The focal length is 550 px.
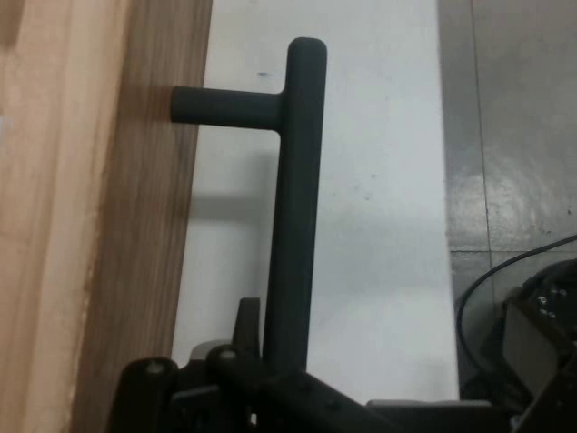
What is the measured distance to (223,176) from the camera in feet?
0.903

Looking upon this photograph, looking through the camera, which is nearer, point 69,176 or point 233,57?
point 69,176

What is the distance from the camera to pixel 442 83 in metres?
0.950

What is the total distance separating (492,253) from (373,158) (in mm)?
671

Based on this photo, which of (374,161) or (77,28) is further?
(374,161)

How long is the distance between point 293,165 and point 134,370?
87 mm

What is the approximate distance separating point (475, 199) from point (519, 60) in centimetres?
26.8

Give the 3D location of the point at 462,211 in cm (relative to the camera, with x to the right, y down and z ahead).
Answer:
(28.1, -0.8, 89.4)

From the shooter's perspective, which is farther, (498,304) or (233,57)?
(498,304)

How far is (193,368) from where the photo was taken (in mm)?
132

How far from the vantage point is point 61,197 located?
11.8 centimetres

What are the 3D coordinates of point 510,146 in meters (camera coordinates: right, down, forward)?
(0.369, -0.116, 0.921)

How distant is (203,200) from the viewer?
273mm

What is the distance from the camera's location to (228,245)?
267mm

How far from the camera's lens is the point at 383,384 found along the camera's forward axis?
250 mm

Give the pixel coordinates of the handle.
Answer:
(293, 226)

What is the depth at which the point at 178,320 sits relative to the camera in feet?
0.850

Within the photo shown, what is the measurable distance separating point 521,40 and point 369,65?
806 millimetres
